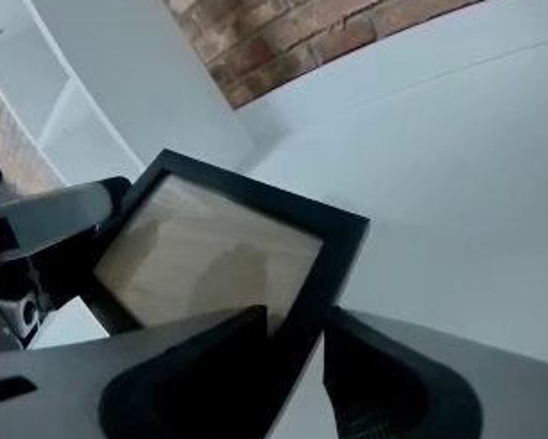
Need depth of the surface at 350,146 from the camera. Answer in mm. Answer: About 327 millimeters
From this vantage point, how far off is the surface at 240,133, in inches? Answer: About 19.7 inches
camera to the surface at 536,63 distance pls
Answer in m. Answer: About 0.215 meters
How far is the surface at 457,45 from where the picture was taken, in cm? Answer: About 28.4 centimeters
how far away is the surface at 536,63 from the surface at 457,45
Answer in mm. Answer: About 113 millimeters
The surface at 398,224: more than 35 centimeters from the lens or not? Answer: Nope
